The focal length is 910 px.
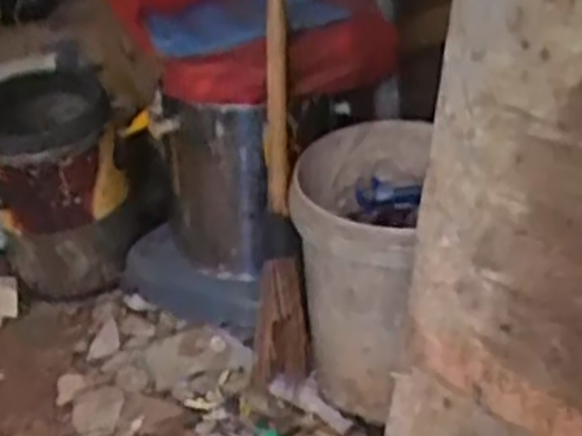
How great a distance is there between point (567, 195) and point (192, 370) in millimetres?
786

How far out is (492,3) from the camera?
1.054 metres

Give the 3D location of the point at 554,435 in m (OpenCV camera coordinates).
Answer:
(0.280, 0.231, 0.964)

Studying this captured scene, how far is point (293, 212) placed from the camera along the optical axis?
1.345 m

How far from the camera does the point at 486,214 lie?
1033 mm

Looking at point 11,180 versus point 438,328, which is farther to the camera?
point 11,180

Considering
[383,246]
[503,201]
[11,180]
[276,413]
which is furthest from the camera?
[11,180]

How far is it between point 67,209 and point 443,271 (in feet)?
2.712

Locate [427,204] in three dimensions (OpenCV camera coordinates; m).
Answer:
(0.170, -0.016, 1.130)

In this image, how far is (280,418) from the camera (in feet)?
4.656

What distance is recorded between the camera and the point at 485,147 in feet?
3.369

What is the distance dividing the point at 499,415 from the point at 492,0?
47.6 cm

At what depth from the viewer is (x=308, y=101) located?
153.4 centimetres

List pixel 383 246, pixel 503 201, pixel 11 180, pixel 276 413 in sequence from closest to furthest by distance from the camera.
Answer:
pixel 503 201
pixel 383 246
pixel 276 413
pixel 11 180

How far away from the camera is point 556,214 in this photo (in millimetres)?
944

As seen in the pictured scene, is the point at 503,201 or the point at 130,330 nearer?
the point at 503,201

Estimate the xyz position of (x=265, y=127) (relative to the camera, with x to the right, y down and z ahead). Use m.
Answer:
(-0.040, -0.143, 1.444)

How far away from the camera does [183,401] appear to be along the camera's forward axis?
1.454 metres

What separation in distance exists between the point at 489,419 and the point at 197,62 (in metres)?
0.702

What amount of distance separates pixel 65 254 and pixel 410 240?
77.0 centimetres

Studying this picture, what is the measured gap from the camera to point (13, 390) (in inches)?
64.82

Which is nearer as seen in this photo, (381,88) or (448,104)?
(448,104)

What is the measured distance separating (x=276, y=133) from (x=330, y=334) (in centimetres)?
31.9
